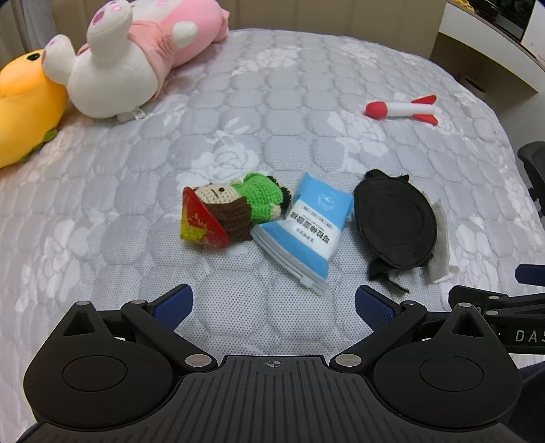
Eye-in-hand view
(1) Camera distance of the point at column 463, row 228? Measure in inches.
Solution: 12.1 inches or so.
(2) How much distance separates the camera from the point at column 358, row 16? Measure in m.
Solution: Approximately 0.564 metres.
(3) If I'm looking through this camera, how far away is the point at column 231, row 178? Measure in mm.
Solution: Estimated at 327 millimetres.
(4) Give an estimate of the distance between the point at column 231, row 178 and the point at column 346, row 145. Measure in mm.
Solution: That's roughly 184 millimetres.
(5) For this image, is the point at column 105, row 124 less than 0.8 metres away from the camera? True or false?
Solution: True.
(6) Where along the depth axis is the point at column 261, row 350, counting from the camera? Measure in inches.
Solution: It's roughly 8.8 inches from the lens.
